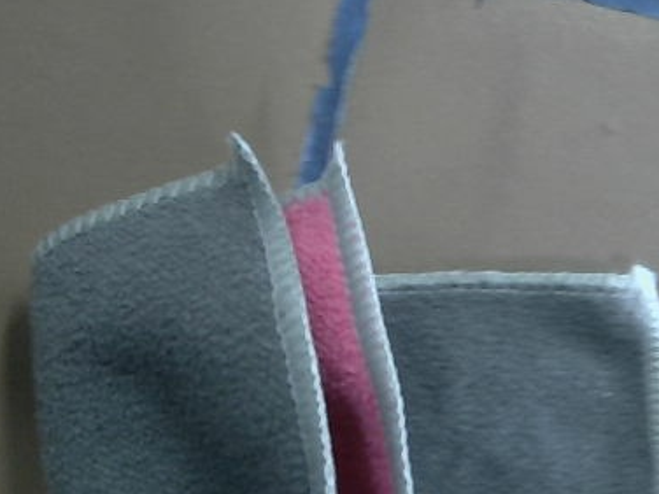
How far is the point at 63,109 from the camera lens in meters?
0.227

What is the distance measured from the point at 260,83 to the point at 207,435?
98 mm

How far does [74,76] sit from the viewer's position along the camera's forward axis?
0.228m

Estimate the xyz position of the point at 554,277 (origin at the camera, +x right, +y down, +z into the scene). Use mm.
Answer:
(62, 8, 225)

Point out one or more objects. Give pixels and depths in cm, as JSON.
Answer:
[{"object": "pink strip", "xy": [351, 417], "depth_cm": 18.3}]

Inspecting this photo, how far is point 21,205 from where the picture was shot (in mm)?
223

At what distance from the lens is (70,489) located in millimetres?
206

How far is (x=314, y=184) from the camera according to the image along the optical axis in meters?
0.224

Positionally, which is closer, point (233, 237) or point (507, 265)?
point (233, 237)

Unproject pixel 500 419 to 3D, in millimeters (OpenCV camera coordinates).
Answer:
(46, 46, 220)

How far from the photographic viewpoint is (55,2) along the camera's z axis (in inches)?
9.09

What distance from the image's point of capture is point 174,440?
0.655 feet

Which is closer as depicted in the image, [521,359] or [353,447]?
[353,447]

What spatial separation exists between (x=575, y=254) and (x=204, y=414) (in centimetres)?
11.0

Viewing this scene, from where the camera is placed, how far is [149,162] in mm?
226

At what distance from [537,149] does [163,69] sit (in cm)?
10.9

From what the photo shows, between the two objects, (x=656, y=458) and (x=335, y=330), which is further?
(x=656, y=458)
